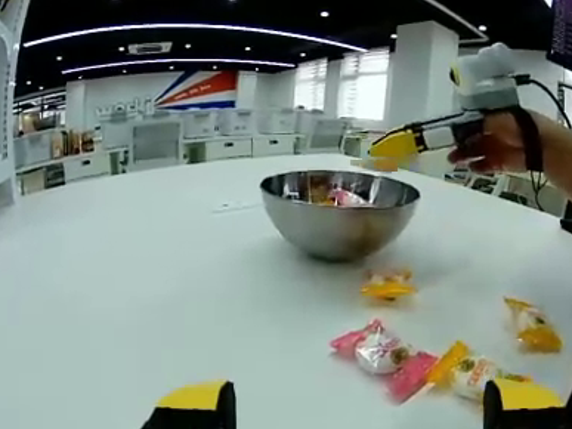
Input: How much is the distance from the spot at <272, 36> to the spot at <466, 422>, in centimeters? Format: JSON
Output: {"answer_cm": 652.6}
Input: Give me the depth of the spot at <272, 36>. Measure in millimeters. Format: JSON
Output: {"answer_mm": 5519}
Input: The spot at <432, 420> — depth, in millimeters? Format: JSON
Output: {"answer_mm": 152}
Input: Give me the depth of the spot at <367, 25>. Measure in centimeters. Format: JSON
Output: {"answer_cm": 456.4}
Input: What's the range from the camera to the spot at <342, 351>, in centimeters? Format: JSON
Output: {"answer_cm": 22.7}
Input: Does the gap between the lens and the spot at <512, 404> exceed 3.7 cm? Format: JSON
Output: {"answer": true}
